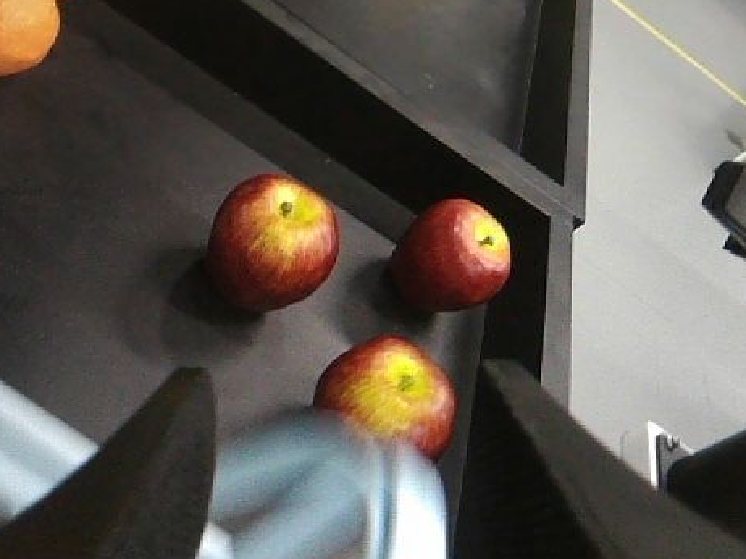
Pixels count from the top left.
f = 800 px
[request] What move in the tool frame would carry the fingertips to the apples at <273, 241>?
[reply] Left by 37 mm, down by 103 mm, forward by 310 mm.
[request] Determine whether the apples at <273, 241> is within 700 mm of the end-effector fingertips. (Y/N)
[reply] Y.
